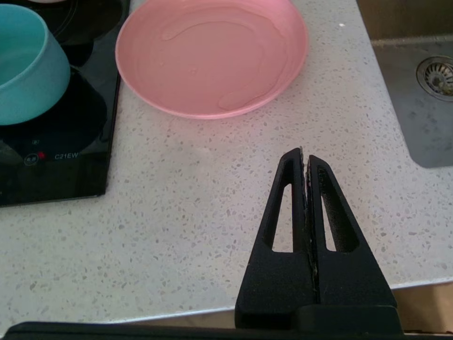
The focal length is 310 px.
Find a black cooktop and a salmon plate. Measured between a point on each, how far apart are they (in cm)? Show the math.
Black cooktop: pixel (45, 161), depth ≈ 29.2 cm
Salmon plate: pixel (212, 54), depth ≈ 35.5 cm
Offset in the image plane ≈ 19.6 cm
Depth offset = 35.5 - 29.2 = 6.3 cm
Distance = √(offset in the image plane² + depth offset²) = √(19.6² + 6.3²) = 20.6 cm
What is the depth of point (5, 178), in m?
0.28
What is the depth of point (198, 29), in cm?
37.3
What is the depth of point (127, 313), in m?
0.24
